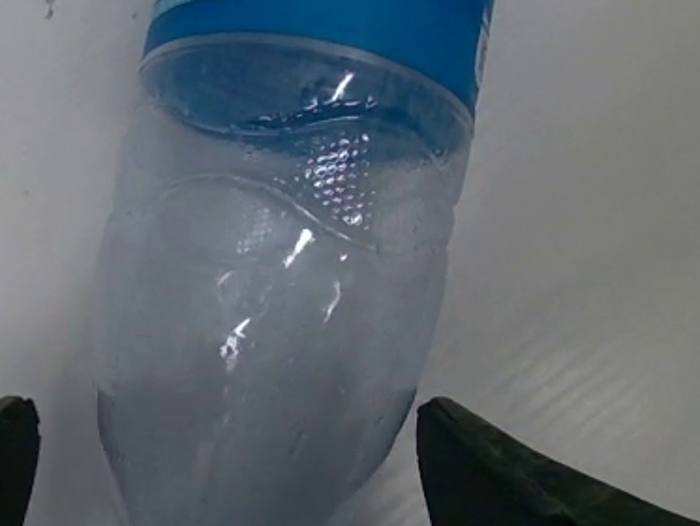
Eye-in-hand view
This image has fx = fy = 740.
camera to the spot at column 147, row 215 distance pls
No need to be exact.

12 cm

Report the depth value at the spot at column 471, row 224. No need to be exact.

18 cm

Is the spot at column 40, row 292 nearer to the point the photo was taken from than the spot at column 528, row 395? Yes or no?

yes

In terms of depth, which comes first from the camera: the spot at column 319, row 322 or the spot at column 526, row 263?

the spot at column 319, row 322

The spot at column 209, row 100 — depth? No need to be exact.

11 cm

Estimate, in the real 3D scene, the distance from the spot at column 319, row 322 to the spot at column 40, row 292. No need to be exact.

7 cm

